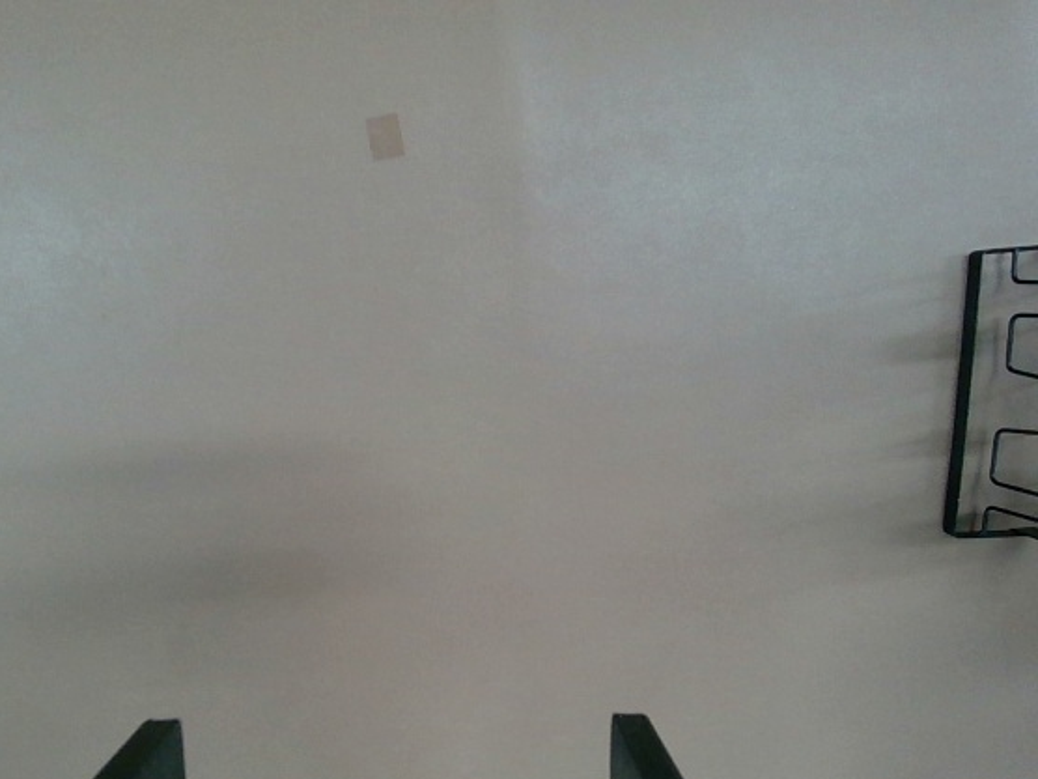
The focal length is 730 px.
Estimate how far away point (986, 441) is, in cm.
57.2
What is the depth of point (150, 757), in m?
0.13
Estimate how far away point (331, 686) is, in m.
0.62
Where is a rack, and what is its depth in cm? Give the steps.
Location: (986, 400)
Endpoints: (990, 249), (990, 537)
Apparent size = 537 - 249 = 288 px
Real size ≈ 22.9 cm
Depth = focal length · real size / apparent size = 730 · 22.9 / 288 = 58.0 cm
